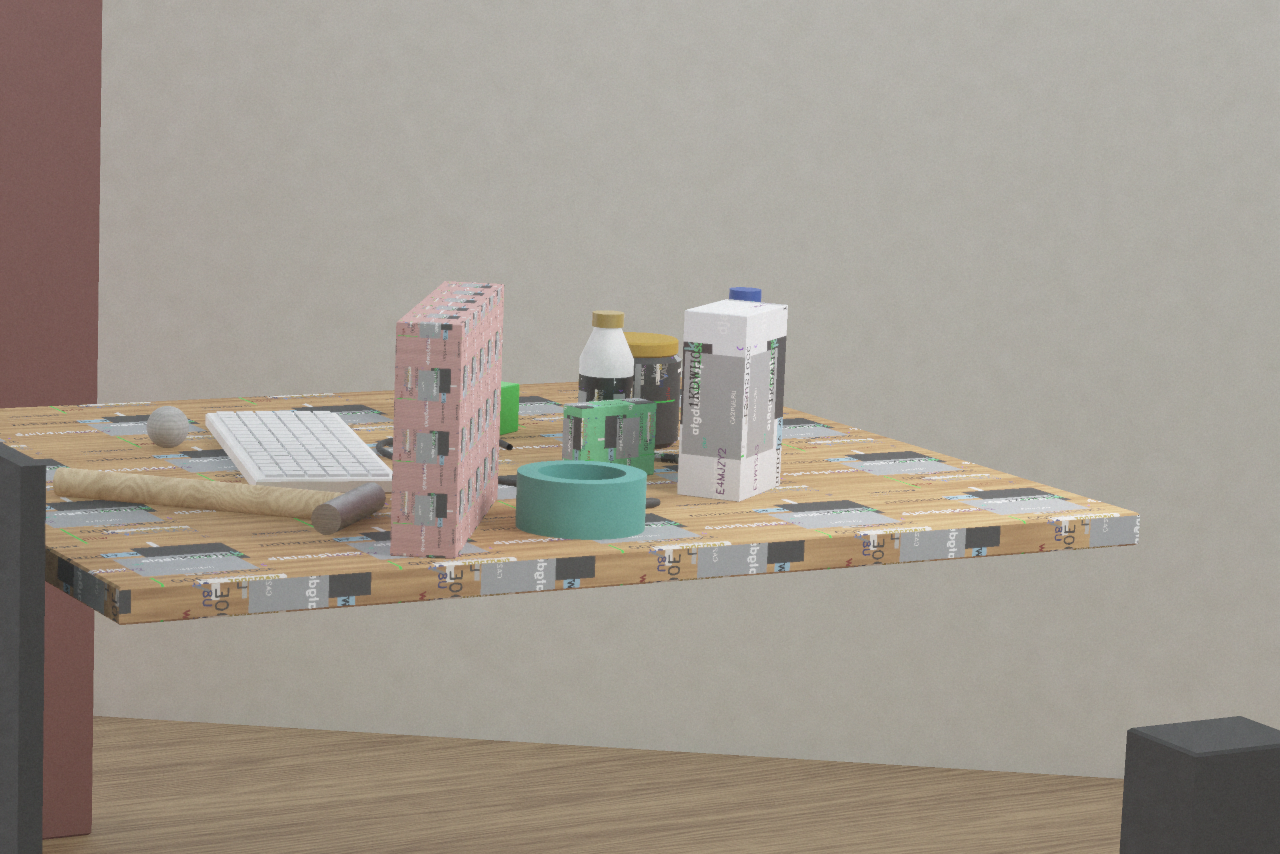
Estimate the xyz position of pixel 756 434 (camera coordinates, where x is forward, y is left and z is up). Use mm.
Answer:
(3171, -105, -7)

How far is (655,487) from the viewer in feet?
10.519

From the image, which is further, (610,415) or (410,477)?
(610,415)

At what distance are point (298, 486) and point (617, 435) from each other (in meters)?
0.314

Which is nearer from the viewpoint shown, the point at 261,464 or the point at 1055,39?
the point at 261,464

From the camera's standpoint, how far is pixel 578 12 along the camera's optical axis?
5577 mm

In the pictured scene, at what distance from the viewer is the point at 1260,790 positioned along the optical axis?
419.0 cm

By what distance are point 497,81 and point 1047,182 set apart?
0.890 m

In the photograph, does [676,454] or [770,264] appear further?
[770,264]

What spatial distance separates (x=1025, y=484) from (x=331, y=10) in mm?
2574

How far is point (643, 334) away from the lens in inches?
135.51

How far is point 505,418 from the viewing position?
345.5cm

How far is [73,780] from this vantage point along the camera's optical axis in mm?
5123

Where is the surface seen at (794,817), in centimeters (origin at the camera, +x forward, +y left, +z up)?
(539.1, -23.7, -60.0)

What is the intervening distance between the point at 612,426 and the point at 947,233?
7.949 feet

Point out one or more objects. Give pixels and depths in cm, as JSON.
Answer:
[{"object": "box", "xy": [732, 399], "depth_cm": 313.8}, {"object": "ball", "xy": [167, 427], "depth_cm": 328.9}]

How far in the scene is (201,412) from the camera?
3.520 metres

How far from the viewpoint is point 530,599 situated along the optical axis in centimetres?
573.8
